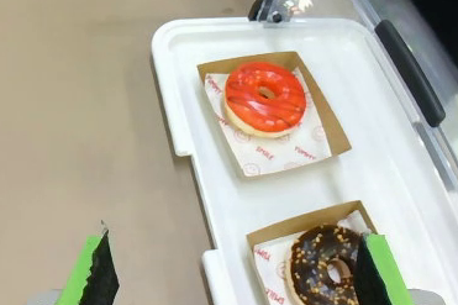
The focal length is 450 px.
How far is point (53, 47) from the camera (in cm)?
49.8
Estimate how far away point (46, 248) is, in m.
0.37
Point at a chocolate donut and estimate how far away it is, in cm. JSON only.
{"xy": [325, 246], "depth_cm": 39.0}
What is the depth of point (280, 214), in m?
0.43
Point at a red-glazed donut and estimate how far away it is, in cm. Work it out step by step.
Pixel: (264, 95)
Edges: (225, 100), (305, 100)
Size in the image = 305 - 225 = 80 px
True size: about 8.9 cm
Distance = focal length * true size / size in the image = 450 * 8.9 / 80 = 50.1 cm
